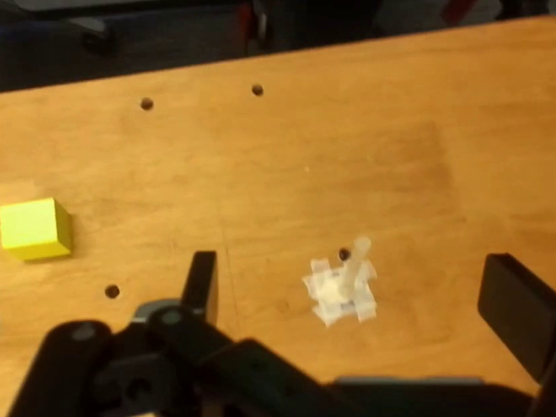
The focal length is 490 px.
linkages position in the image = column 287, row 386
